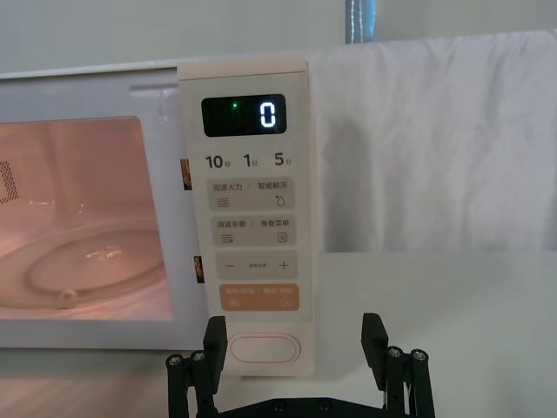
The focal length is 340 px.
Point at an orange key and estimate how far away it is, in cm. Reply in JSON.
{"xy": [251, 298], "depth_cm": 25.5}
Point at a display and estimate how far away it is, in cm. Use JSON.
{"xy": [244, 116], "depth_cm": 21.4}
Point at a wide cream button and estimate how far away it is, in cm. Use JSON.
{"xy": [264, 347], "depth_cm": 27.0}
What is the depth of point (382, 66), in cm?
51.5
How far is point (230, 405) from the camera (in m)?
0.270
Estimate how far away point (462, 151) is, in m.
0.541
